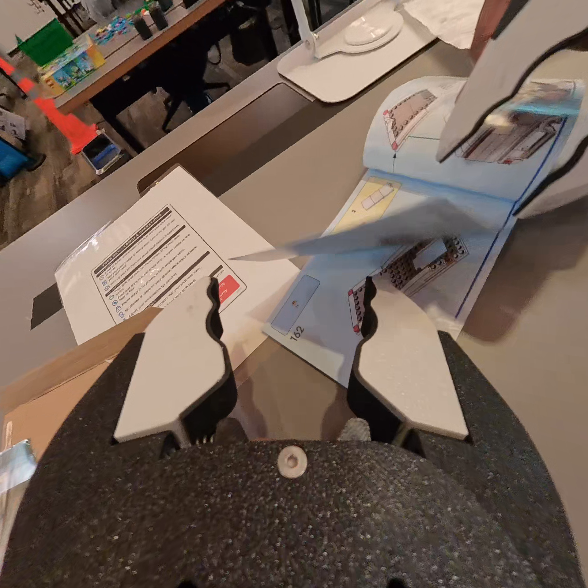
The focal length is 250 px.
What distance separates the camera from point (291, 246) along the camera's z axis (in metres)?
0.165

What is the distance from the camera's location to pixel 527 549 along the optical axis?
0.042 meters

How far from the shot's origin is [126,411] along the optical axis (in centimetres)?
6.3

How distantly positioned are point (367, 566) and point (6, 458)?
19.7 centimetres

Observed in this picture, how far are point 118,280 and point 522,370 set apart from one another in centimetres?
37.4

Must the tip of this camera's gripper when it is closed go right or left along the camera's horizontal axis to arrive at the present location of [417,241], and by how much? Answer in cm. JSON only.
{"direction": "right", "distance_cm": 9.6}

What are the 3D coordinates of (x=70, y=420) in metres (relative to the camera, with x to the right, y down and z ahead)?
(-0.055, 0.031, 0.061)

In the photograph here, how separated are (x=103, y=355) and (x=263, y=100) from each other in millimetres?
375

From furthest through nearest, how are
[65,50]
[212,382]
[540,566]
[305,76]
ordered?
[65,50], [305,76], [212,382], [540,566]

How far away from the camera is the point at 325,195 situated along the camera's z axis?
250 millimetres

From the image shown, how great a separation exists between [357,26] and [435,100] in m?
0.254

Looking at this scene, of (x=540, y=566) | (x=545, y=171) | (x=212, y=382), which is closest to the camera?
(x=540, y=566)

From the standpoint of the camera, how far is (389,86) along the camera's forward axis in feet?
0.935

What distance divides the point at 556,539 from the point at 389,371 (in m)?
0.040

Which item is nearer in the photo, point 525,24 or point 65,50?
point 525,24

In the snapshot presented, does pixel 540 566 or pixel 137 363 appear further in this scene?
pixel 137 363

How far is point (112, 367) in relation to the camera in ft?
0.243

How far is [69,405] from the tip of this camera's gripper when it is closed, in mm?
251

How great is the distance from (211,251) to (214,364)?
0.687 ft

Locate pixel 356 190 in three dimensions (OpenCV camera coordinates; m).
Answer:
(0.061, -0.101, 0.239)

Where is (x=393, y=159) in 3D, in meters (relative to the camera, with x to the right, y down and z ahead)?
(0.084, -0.113, 0.207)

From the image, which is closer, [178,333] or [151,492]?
[151,492]

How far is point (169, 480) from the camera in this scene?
4.7cm

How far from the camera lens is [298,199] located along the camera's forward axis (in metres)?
0.258

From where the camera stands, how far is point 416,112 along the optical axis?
19.2cm

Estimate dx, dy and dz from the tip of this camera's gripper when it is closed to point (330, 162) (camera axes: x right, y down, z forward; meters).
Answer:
(0.040, -0.131, 0.120)

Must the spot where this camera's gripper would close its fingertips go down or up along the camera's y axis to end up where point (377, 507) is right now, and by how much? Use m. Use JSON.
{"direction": "down", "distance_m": 0.047}
